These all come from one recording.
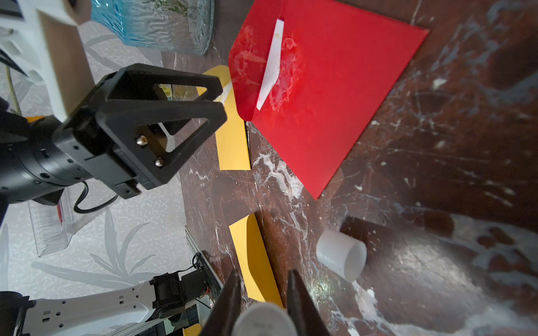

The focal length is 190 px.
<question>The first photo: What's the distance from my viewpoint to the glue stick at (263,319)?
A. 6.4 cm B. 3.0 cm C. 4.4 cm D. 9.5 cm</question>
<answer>A</answer>
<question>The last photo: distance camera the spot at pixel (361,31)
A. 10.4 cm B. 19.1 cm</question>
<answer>A</answer>
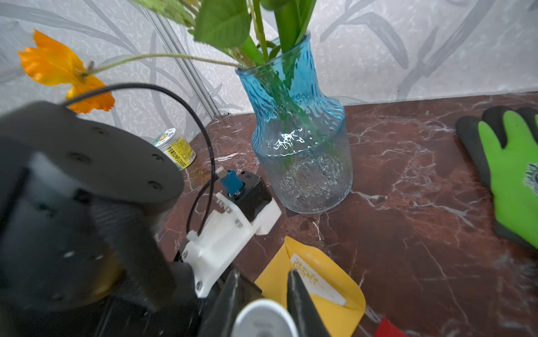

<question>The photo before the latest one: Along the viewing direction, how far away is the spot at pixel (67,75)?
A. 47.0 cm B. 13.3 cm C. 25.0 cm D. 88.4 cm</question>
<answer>B</answer>
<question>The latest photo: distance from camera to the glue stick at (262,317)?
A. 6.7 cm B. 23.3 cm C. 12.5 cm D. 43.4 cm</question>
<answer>A</answer>
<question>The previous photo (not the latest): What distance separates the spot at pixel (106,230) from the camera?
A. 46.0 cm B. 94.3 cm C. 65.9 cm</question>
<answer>C</answer>
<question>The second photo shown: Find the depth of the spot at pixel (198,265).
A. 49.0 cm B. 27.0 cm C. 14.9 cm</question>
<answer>C</answer>
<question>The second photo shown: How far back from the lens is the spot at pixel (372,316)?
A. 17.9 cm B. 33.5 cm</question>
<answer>A</answer>
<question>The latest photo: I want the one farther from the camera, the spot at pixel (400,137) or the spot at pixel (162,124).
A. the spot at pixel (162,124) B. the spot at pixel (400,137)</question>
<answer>A</answer>
